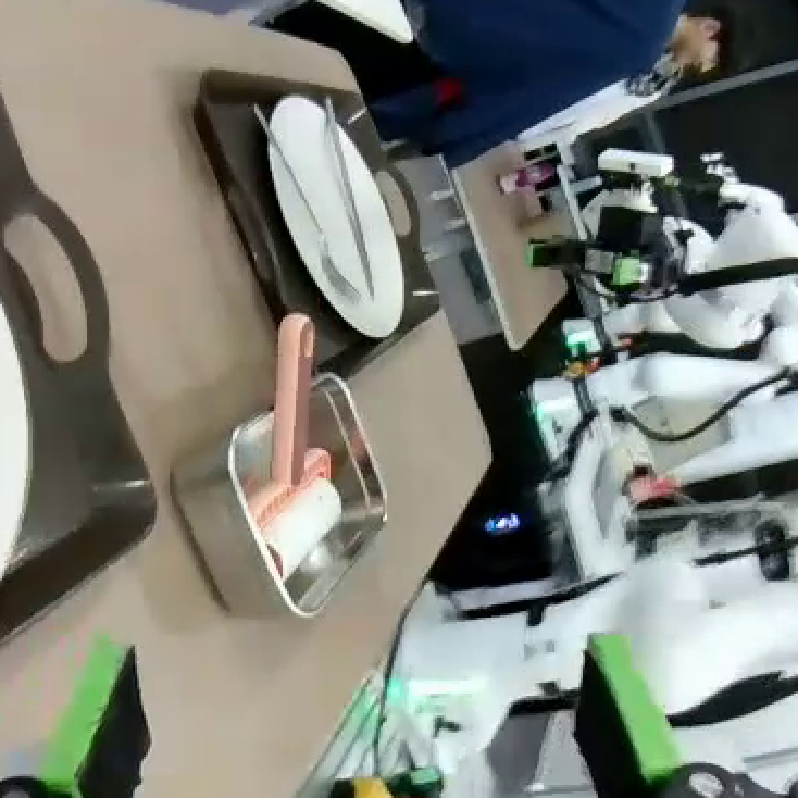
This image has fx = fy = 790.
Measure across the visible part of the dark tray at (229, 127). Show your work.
Actual size ~ 28.7 cm
Edges: (271, 79), (381, 351)
Size in pixels = sqrt((381 - 271)**2 + (351 - 79)**2) = 293 px
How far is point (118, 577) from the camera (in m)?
0.421
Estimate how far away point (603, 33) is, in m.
1.445
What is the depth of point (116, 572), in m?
0.419
